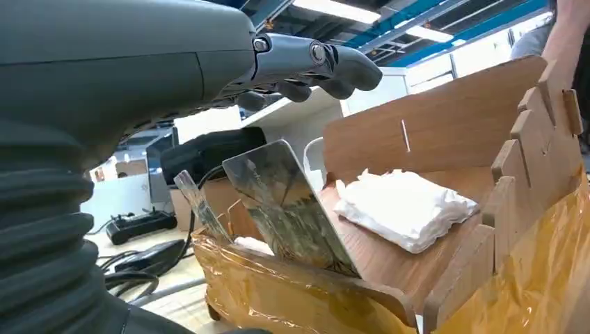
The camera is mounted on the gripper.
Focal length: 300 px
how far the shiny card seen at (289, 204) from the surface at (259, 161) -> 1.8 cm
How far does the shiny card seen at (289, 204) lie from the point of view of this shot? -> 10.1 cm
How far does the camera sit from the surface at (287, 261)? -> 12.3 cm
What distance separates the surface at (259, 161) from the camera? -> 10.1 cm
